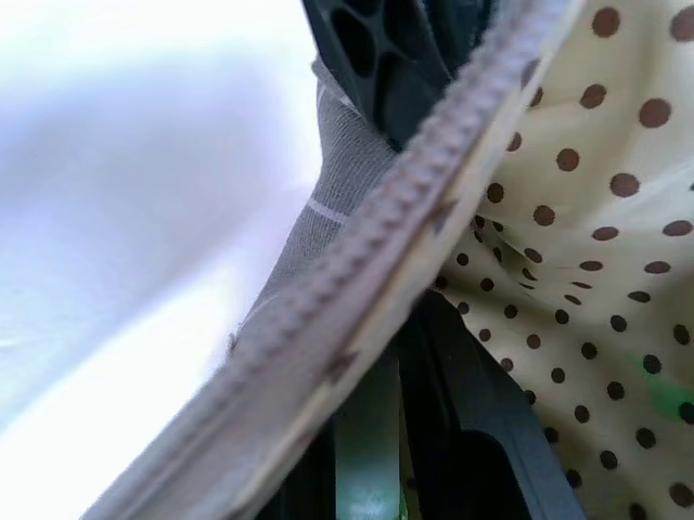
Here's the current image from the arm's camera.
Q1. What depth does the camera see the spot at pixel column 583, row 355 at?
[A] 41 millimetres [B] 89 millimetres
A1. B

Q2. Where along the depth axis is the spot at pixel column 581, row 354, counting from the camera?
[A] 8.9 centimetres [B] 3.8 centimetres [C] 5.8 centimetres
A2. A

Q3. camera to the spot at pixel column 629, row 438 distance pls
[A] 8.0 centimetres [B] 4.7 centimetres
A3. A

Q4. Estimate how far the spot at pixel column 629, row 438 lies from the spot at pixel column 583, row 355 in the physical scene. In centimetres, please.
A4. 1.7 centimetres.

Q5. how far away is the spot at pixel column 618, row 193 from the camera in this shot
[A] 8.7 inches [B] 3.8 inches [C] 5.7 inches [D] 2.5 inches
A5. D

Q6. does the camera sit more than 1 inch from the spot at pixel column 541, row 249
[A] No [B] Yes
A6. B

